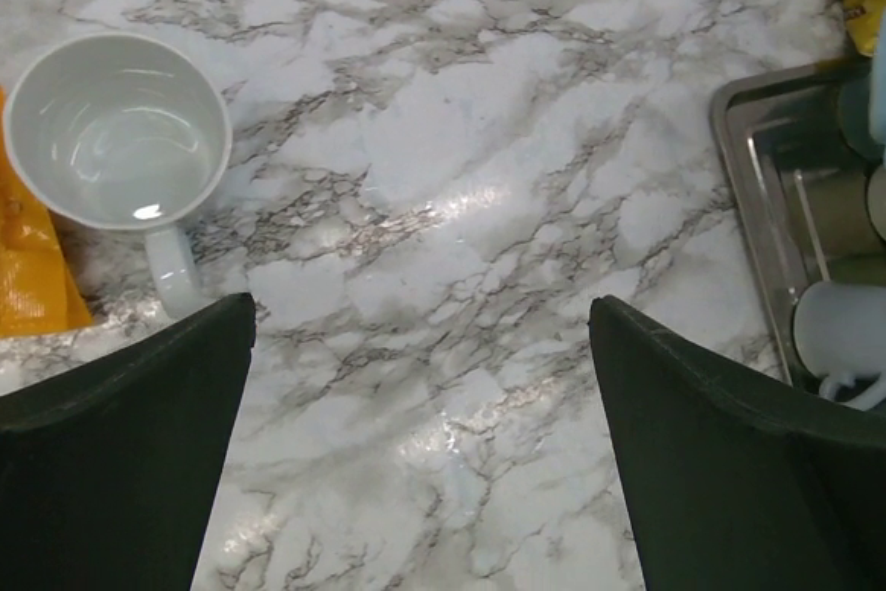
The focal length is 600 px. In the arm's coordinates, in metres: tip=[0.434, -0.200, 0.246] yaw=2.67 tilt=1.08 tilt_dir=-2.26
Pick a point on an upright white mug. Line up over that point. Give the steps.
Upright white mug: at (117, 131)
Going straight down, the gripper lands at: (297, 323)
Error right in the image ≈ -0.102 m
Error up in the image ≈ 0.106 m
Image right, in the arm's axes = (cos(yaw), sin(yaw)) = (cos(2.67), sin(2.67)) = (-0.891, 0.454)
Image up, in the arm's axes = (-sin(yaw), cos(yaw)) = (-0.454, -0.891)
Move = error right · image right + error up · image up = -0.102 · (-0.891, 0.454) + 0.106 · (-0.454, -0.891) = (0.043, -0.141) m
Target = tip + move = (0.434, -0.200) + (0.043, -0.141) = (0.477, -0.341) m
Length of the move = √(0.043² + (-0.141)²) = 0.147 m
Already lined up (within 0.02 m)? 0.147 ≥ 0.02, so no
